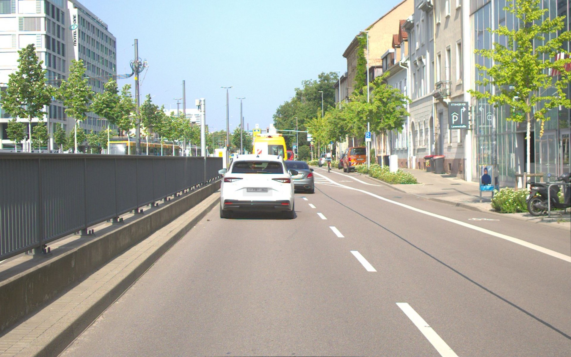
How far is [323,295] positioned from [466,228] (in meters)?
11.4

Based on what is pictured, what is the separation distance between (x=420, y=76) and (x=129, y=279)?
228 feet

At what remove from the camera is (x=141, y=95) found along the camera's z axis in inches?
2730

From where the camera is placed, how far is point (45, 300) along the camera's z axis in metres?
9.00

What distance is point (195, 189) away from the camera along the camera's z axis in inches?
1160

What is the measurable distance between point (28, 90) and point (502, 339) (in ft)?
108

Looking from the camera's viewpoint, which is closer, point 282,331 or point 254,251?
point 282,331

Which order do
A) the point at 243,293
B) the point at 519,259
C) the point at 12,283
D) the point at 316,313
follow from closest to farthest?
1. the point at 12,283
2. the point at 316,313
3. the point at 243,293
4. the point at 519,259

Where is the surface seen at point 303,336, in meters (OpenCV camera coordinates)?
(0.17, 1.35, 8.62)

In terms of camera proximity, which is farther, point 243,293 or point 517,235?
point 517,235

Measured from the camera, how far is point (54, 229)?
1027 centimetres

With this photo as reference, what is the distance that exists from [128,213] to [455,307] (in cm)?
637

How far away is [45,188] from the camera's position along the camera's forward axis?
9.88 m

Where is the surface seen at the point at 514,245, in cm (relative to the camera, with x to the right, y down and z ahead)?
(405, 124, 1789)

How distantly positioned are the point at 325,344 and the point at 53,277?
106 inches

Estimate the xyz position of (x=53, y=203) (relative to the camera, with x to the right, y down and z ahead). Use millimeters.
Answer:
(-2321, 287, 10281)

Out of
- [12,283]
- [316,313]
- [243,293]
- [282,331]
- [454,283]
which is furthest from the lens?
[454,283]

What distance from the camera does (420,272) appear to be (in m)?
13.6

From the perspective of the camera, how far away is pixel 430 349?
315 inches

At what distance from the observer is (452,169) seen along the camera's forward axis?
206 feet

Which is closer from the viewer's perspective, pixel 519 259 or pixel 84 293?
pixel 84 293

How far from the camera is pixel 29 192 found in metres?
9.30

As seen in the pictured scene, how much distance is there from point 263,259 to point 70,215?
4.53 meters
